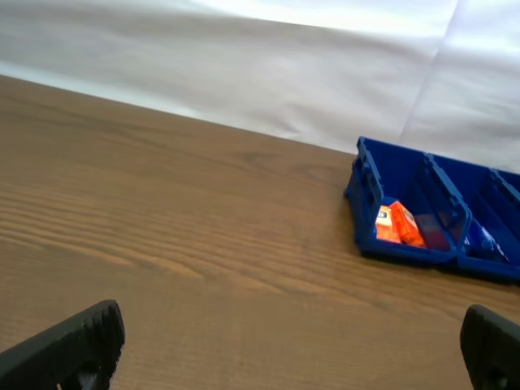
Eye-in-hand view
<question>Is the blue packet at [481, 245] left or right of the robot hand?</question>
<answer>right</answer>
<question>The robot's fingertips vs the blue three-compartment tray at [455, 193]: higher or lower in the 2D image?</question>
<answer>lower</answer>
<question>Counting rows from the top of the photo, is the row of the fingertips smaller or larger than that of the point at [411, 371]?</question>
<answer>smaller</answer>
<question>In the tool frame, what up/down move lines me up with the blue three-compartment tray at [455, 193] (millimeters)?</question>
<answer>98 millimeters down</answer>
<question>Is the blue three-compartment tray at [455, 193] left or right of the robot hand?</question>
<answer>right</answer>
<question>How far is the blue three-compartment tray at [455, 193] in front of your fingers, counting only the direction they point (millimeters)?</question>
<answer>roughly 293 millimeters</answer>
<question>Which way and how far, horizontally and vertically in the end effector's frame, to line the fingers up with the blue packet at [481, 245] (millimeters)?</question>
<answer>203 millimeters right, 150 millimeters down</answer>
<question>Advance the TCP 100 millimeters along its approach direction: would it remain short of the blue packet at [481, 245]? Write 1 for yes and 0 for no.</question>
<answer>1</answer>
